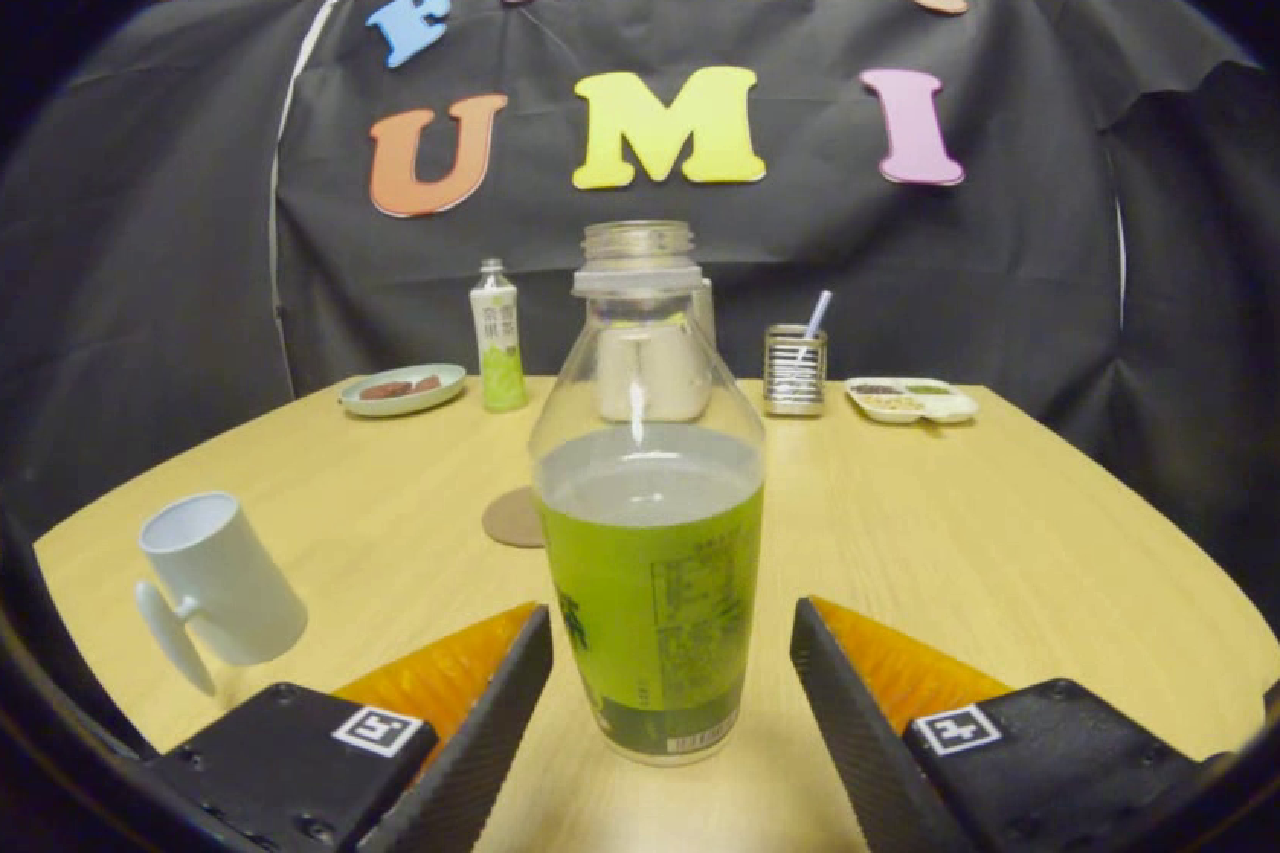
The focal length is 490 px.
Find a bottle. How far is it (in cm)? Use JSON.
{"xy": [646, 444], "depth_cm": 10.8}
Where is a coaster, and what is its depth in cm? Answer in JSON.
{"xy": [511, 521], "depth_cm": 31.9}
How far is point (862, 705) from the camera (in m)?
0.081
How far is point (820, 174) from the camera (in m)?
0.658
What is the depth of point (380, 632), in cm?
20.0
